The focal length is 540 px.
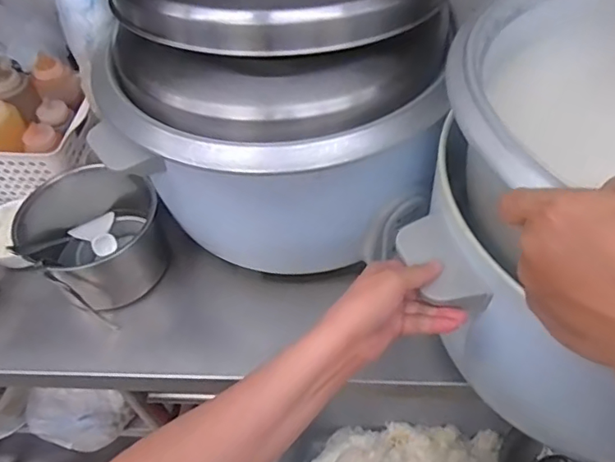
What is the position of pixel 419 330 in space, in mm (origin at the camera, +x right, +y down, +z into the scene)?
(94, 84, 455)

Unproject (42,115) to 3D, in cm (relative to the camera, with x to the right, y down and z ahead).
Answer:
(-37.3, -16.2, 77.6)

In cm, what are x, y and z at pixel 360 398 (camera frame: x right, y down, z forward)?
(7.7, 24.6, 79.9)

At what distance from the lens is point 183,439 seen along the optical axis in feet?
1.276

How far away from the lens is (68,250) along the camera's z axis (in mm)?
780

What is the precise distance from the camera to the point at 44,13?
968mm

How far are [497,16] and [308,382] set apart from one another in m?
0.375

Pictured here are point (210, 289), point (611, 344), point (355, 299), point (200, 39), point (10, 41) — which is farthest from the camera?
point (10, 41)

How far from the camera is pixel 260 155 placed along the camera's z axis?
52.9cm

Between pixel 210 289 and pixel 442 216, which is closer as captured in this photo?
pixel 442 216

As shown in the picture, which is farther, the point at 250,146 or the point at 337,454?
the point at 337,454

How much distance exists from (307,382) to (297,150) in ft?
0.739

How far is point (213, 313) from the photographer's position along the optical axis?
86.0 centimetres

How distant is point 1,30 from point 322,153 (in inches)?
27.92

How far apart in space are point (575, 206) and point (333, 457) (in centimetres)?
55.0

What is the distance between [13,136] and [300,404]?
0.583 m

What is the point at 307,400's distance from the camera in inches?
16.15

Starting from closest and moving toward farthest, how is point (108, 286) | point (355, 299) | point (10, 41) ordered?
point (355, 299)
point (108, 286)
point (10, 41)

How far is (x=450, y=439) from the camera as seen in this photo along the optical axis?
29.87 inches

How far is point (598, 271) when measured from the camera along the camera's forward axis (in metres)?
0.278

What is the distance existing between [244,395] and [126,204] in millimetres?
497

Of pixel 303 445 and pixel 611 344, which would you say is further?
pixel 303 445

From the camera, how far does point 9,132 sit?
0.747m
